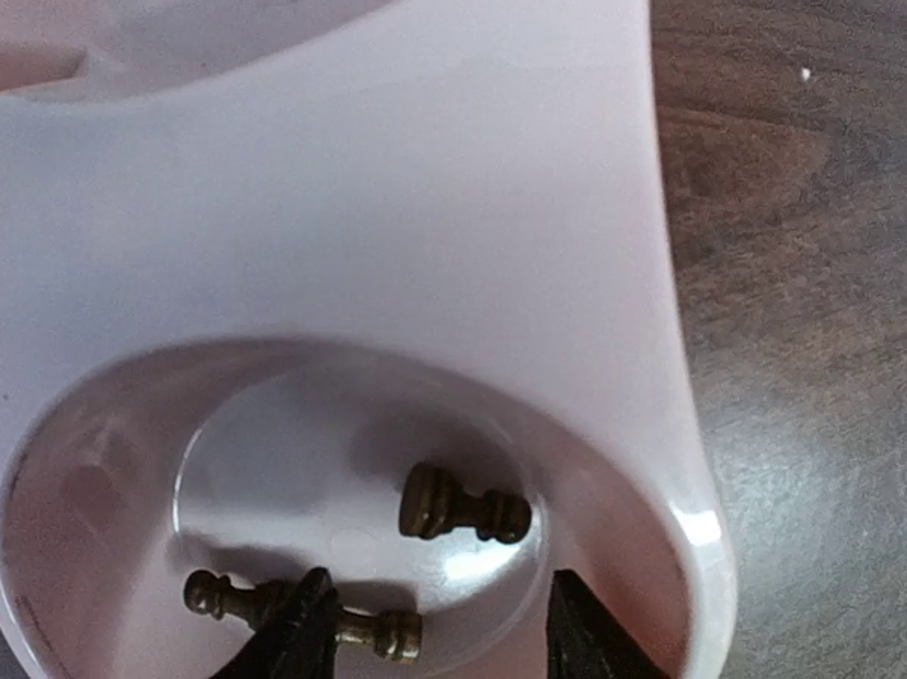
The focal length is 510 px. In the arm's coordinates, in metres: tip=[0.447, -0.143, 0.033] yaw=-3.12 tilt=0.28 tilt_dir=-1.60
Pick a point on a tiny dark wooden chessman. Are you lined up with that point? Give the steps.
Tiny dark wooden chessman: at (435, 504)
Going straight down, the gripper lands at: (442, 552)
Offset right in the image: about -0.002 m
Offset up in the image: about 0.016 m
Image right, in the arm's axes = (cos(yaw), sin(yaw)) = (cos(-3.12), sin(-3.12)) = (-1.000, -0.022)
Image up, in the arm's axes = (-sin(yaw), cos(yaw)) = (0.022, -1.000)
Move = offset right * image right + offset up * image up = -0.002 * (-1.000, -0.022) + 0.016 * (0.022, -1.000) = (0.002, -0.016) m
Target = tip + move = (0.447, -0.143) + (0.002, -0.016) = (0.449, -0.159) m
Length of the move = sqrt(0.002^2 + (-0.016)^2) = 0.016 m
Lined up (within 0.02 m)? 0.016 < 0.02, so yes
